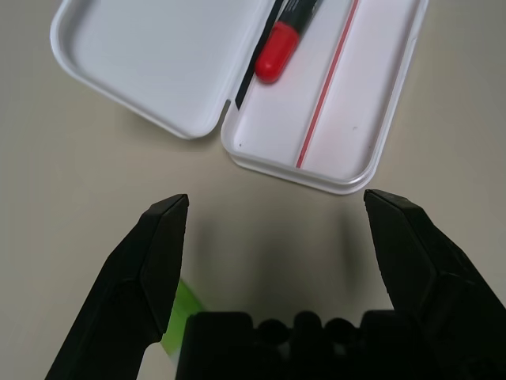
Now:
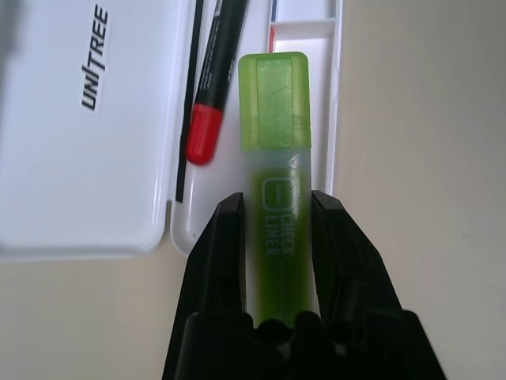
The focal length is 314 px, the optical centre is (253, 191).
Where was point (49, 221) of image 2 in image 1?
[123, 67]
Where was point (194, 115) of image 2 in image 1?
[273, 31]
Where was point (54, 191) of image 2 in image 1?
[136, 43]
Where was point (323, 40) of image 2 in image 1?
out of view
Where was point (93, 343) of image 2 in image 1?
[113, 224]
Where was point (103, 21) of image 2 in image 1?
out of view
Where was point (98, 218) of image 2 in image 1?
[163, 87]
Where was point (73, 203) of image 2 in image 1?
[148, 63]
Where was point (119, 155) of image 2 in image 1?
[198, 42]
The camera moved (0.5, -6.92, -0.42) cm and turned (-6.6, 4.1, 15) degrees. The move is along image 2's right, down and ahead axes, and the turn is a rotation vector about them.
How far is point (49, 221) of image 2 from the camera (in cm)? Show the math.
Match in image 1: (123, 67)
Lens distortion: small
Corrected for the turn = (123, 67) rotated by (6.6, -4.1, -15) degrees = (53, 63)
Shift in y = 63 - 221 = -158 px
Pixels from centre = 63 - 191 = -128 px
Depth = (focal length * move down - pixels from centre * move ahead) / shift = (314 * (-6.92) - (-128) * (-0.42)) / (-158) = (-2172.88 - 53.76) / (-158) = -2226.64 / (-158) = 14.1 cm
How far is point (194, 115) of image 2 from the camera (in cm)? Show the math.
Match in image 1: (273, 31)
Lens distortion: small
Corrected for the turn = (273, 31) rotated by (6.6, -4.1, -15) degrees = (201, -14)
Shift in y = -14 - 115 = -129 px
Pixels from centre = -14 - 191 = -205 px
Depth = (focal length * move down - pixels from centre * move ahead) / shift = (314 * (-6.92) - (-205) * (-0.42)) / (-129) = (-2172.88 - 86.1) / (-129) = -2258.98 / (-129) = 17.5 cm
